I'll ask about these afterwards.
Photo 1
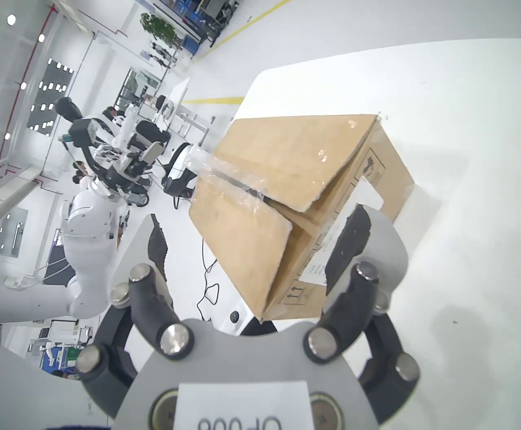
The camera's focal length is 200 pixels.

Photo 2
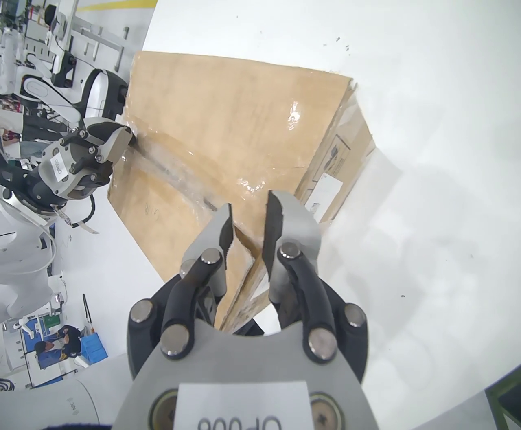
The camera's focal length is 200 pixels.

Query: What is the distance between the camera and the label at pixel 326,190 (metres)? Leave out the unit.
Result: 0.16
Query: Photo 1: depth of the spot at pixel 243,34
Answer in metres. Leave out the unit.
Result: 3.08
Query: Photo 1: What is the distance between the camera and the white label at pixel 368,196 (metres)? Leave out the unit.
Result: 0.21
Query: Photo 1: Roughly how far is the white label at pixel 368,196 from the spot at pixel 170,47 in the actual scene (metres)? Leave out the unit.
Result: 7.23
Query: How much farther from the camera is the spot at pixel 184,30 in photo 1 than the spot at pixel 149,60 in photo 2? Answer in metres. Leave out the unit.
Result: 4.40
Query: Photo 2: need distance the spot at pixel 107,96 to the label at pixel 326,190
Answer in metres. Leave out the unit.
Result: 2.24
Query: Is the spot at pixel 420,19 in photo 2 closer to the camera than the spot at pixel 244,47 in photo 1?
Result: Yep
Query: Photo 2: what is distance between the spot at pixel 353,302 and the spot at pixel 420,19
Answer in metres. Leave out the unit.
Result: 0.35
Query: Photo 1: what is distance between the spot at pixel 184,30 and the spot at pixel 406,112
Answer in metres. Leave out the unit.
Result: 6.45
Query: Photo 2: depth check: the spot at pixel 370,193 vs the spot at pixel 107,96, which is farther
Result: spot at pixel 107,96
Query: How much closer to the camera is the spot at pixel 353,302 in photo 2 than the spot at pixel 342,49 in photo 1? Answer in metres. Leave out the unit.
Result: 1.08
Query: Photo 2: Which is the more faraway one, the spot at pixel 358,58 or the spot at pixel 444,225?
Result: spot at pixel 358,58
